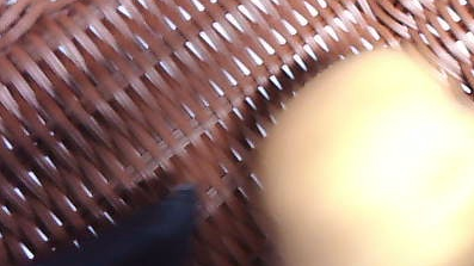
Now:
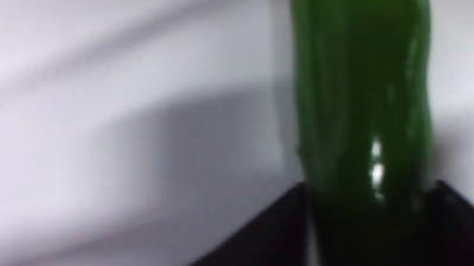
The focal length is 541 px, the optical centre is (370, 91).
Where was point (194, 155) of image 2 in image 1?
out of view
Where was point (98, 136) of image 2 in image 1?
out of view
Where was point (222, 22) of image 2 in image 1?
out of view
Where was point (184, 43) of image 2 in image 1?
out of view
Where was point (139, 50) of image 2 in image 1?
out of view
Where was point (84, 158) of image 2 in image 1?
out of view
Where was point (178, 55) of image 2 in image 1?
out of view
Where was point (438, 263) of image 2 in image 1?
on the gripper
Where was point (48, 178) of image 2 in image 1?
out of view
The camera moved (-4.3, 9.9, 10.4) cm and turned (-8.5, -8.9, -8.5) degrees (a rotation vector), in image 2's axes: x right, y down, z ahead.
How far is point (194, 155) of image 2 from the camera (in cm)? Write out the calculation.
Same point in image 1: out of view, so can't triangulate
Estimated depth ≈ 14.1 cm
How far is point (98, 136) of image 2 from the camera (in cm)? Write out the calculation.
Same point in image 1: out of view, so can't triangulate
Estimated depth ≈ 14.3 cm
